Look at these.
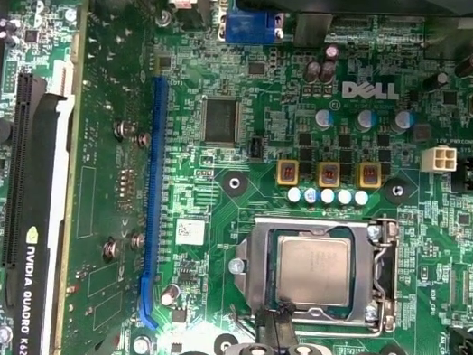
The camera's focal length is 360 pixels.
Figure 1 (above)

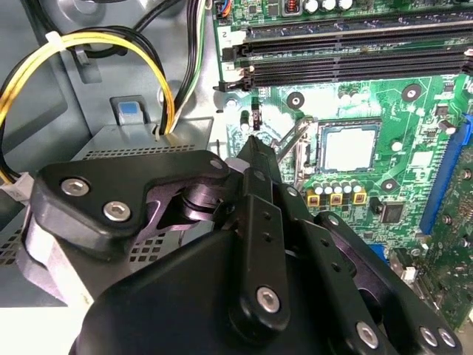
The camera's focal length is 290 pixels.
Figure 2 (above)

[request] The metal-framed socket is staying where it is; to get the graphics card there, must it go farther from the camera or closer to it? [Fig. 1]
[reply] farther
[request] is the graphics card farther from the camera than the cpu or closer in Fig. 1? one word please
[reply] closer
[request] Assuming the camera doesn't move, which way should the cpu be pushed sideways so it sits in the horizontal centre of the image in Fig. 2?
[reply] left
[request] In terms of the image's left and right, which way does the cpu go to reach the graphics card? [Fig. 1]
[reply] left
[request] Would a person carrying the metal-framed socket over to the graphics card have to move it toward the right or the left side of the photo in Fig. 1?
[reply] left
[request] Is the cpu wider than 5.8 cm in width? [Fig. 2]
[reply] no
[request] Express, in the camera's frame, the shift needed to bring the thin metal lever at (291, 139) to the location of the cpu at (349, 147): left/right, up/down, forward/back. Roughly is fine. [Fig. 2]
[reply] 4 cm to the right, then 1 cm down, then 0 cm back
